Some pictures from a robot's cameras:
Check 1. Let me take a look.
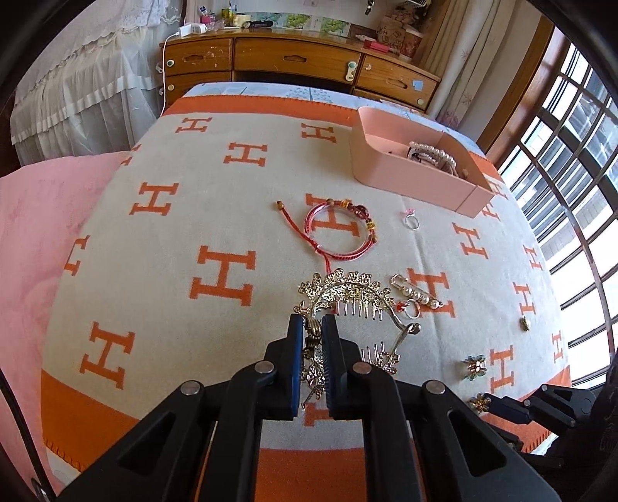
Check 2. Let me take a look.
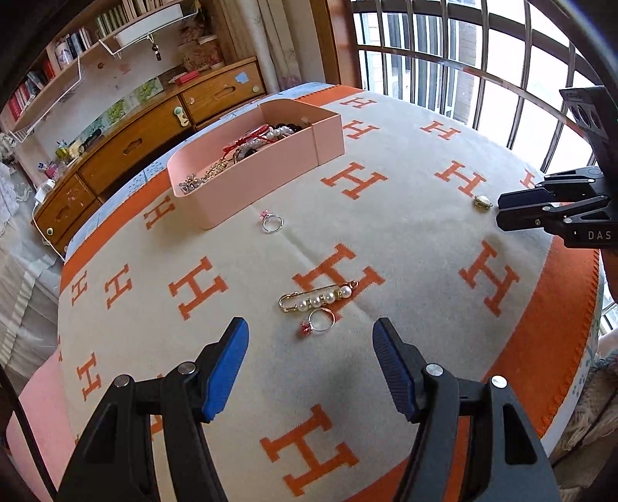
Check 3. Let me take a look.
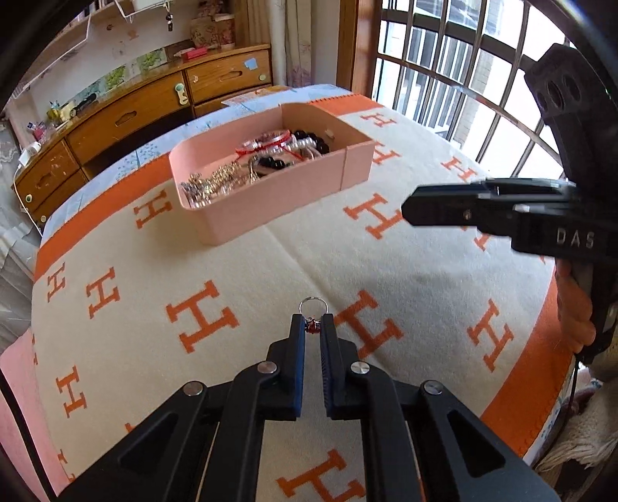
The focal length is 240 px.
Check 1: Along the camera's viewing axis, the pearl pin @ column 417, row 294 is 17.8 centimeters out.
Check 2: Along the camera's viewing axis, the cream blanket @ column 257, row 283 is 17.3 centimeters out.
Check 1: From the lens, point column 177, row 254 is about 16.9 centimeters away.
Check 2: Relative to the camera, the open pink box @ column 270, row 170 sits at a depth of 21.0 centimeters.
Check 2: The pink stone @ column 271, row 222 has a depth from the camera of 20.4 centimeters.
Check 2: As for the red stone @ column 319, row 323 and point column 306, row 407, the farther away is the red stone @ column 319, row 323.
